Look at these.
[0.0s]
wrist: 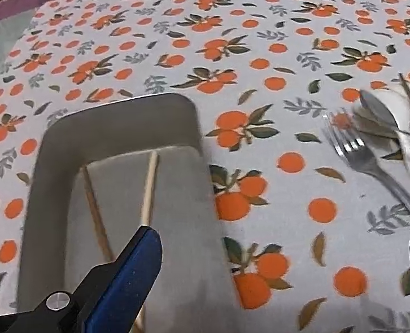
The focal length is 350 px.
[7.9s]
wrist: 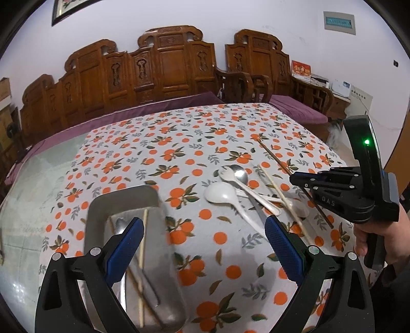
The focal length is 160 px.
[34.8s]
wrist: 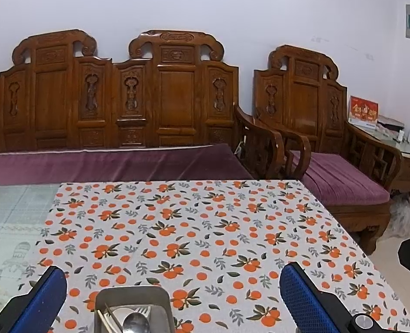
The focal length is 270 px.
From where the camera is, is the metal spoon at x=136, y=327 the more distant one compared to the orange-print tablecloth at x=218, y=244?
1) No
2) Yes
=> 1
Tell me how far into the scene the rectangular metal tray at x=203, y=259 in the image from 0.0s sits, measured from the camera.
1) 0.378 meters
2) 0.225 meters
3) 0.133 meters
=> 2
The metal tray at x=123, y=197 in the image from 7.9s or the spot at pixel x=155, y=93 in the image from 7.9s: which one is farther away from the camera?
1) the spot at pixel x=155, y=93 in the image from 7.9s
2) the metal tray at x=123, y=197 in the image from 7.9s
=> 1
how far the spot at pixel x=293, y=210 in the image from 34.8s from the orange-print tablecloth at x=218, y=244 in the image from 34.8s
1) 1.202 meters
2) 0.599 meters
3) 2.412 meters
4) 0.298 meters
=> 4
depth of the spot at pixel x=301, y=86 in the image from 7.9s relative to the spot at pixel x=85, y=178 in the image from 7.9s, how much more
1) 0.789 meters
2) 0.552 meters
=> 1
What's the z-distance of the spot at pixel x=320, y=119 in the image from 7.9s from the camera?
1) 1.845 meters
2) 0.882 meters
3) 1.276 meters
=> 2
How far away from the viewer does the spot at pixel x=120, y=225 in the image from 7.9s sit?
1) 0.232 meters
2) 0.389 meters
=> 1
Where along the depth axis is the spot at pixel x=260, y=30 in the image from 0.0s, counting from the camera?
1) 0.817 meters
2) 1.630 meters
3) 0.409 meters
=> 3
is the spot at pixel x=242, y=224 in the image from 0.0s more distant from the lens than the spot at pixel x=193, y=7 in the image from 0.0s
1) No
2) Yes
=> 1
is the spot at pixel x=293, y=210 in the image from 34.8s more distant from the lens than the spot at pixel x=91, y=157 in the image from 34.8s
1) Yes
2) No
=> 2
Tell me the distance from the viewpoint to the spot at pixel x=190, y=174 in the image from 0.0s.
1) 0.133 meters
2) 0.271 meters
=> 2
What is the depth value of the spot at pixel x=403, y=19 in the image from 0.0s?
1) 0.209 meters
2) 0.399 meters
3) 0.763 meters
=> 2
